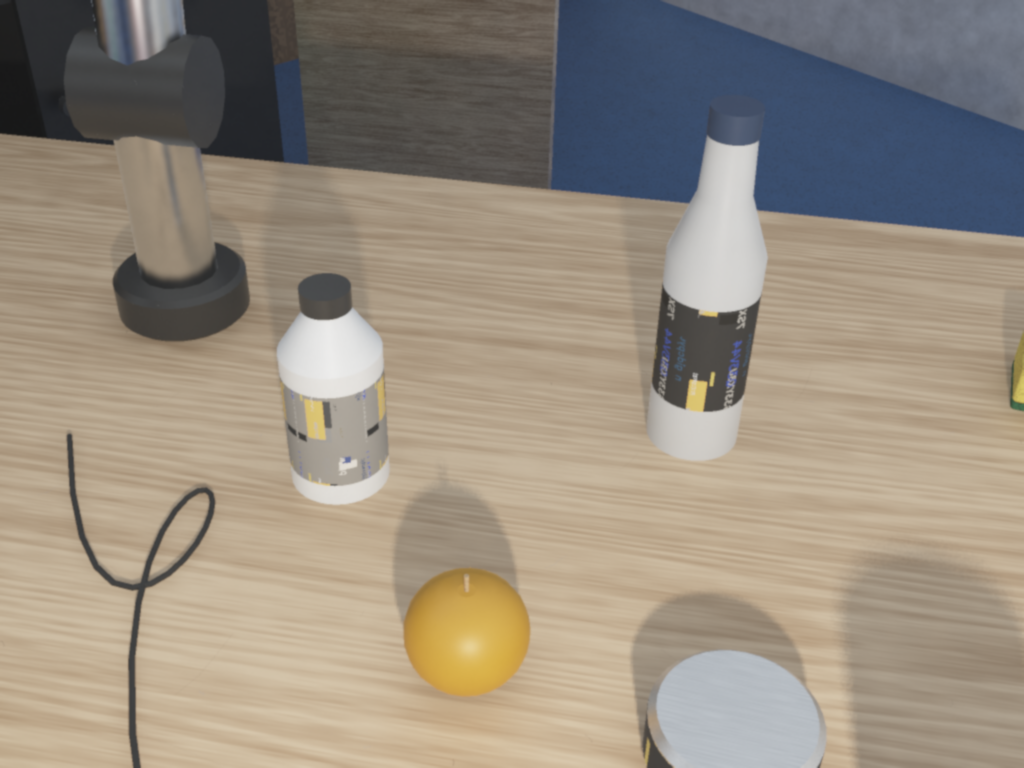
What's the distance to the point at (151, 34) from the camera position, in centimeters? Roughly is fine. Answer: 75
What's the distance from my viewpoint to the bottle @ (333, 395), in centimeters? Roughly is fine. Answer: 68
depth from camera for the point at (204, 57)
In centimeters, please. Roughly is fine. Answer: 78
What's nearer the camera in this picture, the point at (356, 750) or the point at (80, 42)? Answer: point at (356, 750)
